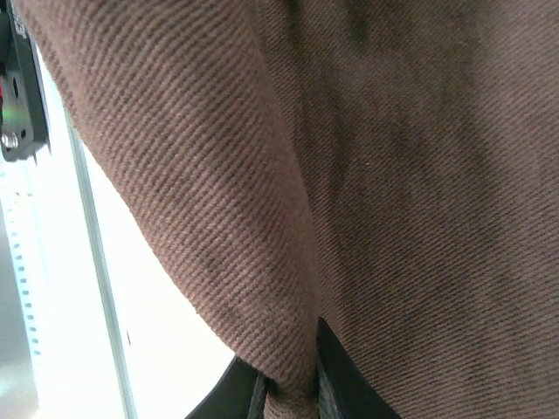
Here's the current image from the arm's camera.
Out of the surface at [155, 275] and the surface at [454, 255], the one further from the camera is the surface at [155, 275].
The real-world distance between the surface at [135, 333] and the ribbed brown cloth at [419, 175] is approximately 194 millimeters.
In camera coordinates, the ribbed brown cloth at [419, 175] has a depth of 108 millimeters.
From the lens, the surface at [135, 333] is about 214 millimeters away.
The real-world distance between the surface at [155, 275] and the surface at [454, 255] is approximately 156 millimeters.
